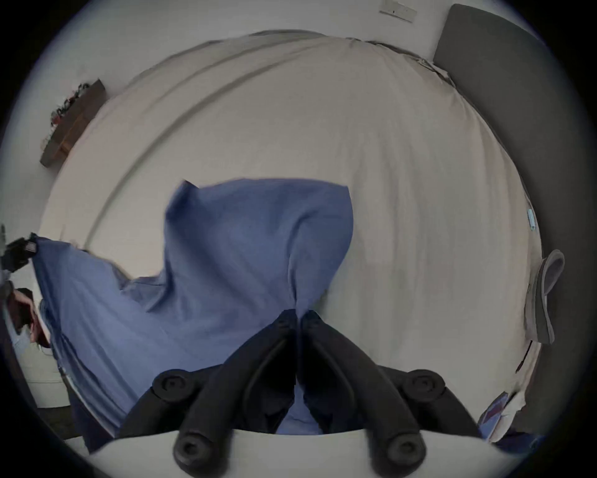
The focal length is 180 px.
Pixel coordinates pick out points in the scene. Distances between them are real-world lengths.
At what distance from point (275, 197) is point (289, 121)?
11.9cm

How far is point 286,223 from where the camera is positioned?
5.32 inches

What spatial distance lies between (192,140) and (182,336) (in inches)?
8.92

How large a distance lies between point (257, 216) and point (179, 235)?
7.5cm

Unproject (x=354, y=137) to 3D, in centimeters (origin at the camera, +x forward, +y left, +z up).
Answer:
(17.7, -6.5, 11.8)

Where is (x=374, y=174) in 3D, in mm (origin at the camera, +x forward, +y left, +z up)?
(161, -77, 66)

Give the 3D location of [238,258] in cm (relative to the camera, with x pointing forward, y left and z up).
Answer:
(13.2, 4.6, -1.4)

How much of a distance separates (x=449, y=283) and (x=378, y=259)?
0.09 meters

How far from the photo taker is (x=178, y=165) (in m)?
0.17

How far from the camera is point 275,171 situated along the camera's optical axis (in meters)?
0.16

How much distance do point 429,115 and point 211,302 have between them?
16.49 inches

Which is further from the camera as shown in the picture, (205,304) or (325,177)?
(325,177)

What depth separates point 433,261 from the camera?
13.4cm

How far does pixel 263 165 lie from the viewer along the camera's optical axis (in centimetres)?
16.4

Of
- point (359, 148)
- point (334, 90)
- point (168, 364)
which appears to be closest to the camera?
point (168, 364)

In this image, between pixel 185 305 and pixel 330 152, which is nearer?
pixel 185 305

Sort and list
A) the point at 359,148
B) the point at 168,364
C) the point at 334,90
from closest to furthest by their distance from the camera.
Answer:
the point at 168,364 → the point at 359,148 → the point at 334,90

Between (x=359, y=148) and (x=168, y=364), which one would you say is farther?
(x=359, y=148)

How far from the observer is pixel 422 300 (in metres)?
0.12

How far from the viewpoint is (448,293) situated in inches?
4.90

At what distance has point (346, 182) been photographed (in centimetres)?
15.7

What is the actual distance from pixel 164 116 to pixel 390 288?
430 mm

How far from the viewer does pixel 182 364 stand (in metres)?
0.11
